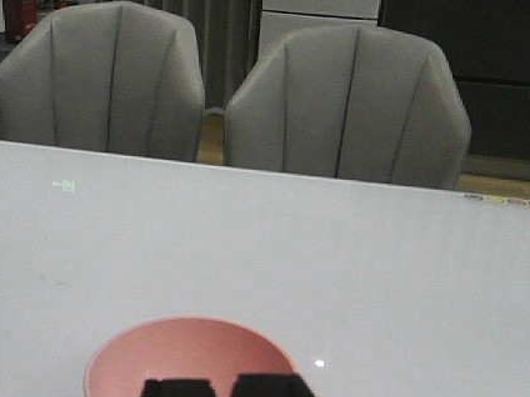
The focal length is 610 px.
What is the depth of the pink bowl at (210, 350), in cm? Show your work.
True size ~ 13.4 cm
Edge pixels: (85, 396), (278, 346)
Apparent size = sqrt((278 - 85)**2 + (396 - 346)**2) = 199 px
Depth = focal length * true size / apparent size = 610 * 13.4 / 199 = 41.1 cm
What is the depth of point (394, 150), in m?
1.280
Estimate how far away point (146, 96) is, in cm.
138.9
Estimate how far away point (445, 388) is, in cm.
48.8
